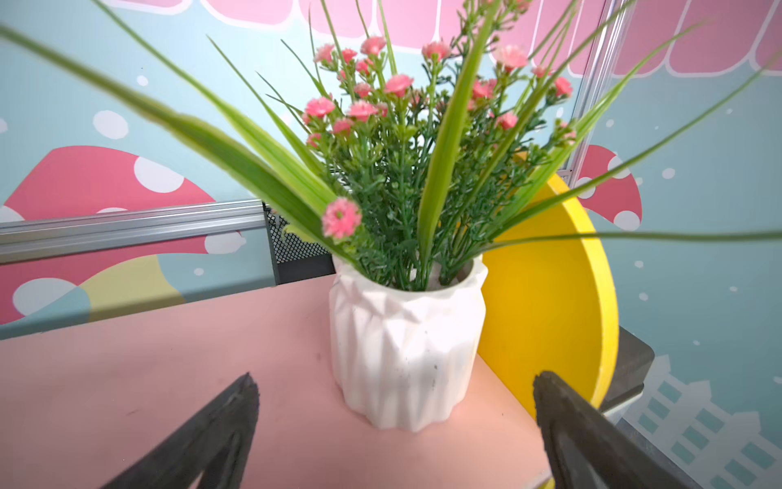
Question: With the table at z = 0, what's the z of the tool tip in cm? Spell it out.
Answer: Seven centimetres

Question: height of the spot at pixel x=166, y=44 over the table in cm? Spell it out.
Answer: Nineteen centimetres

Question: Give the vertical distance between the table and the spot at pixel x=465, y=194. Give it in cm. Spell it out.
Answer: Twelve centimetres

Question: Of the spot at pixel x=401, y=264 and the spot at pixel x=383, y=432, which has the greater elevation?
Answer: The spot at pixel x=401, y=264

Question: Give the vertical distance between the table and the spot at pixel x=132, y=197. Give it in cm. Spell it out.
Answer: Three centimetres

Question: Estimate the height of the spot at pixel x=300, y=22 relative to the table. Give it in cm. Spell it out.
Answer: Twenty-three centimetres

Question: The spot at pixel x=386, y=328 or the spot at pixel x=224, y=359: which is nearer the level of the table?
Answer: The spot at pixel x=224, y=359

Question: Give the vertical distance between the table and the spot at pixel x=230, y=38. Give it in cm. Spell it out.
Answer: Twenty centimetres

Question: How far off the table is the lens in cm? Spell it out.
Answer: Fifteen centimetres

